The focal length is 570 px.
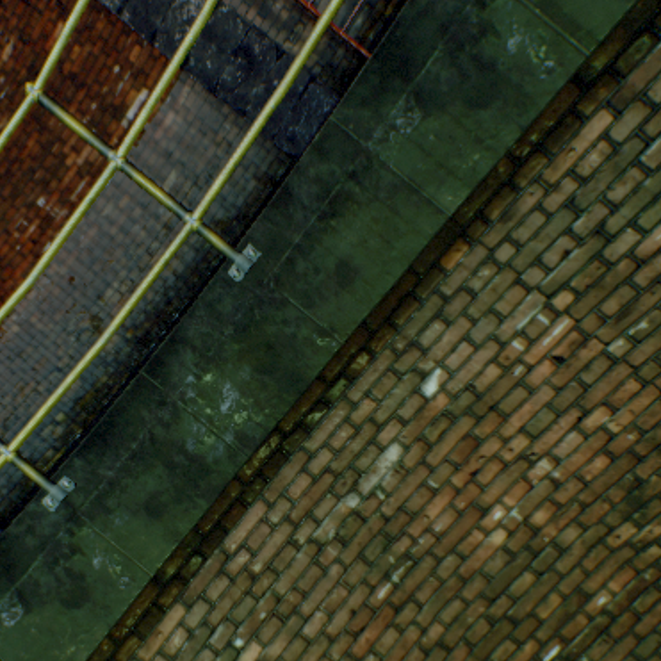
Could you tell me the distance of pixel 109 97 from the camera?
6.17 metres

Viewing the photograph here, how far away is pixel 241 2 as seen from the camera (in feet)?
19.6

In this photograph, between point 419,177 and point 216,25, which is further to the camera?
point 216,25

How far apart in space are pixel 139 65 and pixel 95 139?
156 inches

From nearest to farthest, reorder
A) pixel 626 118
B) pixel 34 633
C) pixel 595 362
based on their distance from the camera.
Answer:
1. pixel 34 633
2. pixel 626 118
3. pixel 595 362

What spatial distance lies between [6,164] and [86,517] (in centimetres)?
510

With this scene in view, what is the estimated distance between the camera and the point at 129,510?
256 cm

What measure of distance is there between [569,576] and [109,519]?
247 centimetres

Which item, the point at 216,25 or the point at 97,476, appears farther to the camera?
the point at 216,25

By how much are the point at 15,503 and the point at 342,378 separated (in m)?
4.29

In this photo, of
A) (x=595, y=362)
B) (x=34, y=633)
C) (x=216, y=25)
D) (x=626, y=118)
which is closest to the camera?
(x=34, y=633)

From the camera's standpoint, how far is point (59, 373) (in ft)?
19.2

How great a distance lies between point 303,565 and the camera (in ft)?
9.82

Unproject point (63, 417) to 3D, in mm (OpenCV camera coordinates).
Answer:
(-2906, 941, 5752)

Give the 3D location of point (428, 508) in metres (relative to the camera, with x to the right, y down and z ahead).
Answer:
(0.52, 0.99, 3.12)

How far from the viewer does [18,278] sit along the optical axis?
235 inches

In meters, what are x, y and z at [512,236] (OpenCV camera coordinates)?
(0.84, -0.42, 3.04)

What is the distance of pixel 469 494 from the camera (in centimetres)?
315

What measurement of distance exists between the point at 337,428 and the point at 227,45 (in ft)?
14.2

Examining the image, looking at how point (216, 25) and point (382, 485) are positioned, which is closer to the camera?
point (382, 485)

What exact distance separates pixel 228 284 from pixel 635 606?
9.10 ft

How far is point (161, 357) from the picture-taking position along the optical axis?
272 centimetres

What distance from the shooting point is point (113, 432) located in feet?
8.63
